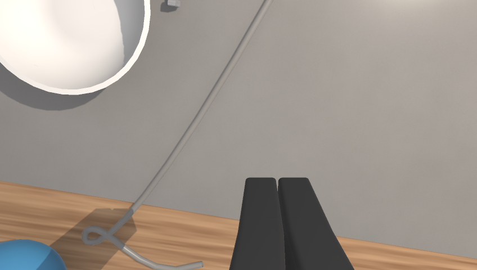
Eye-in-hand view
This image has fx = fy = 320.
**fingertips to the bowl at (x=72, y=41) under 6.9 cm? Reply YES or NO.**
NO

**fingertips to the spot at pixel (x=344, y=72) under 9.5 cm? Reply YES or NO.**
NO

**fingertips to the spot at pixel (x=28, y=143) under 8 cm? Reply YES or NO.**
NO

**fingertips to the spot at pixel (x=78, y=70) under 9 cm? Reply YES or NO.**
NO

